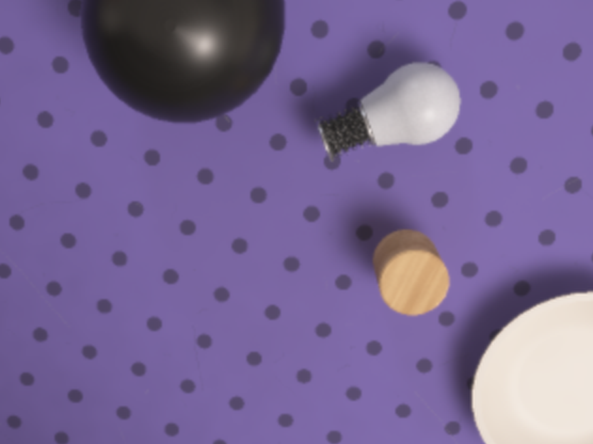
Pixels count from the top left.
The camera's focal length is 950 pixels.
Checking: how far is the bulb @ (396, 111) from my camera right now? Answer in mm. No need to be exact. 329 millimeters.
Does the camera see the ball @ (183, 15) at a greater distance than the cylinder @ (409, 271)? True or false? False.
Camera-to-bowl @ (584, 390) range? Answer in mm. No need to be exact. 379 millimeters.
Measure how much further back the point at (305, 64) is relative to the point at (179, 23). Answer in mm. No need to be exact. 70 millimeters.
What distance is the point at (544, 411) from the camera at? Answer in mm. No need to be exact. 381 millimeters.
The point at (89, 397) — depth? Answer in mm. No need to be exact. 384 millimeters.
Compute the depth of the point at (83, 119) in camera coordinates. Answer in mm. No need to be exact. 354 millimeters.
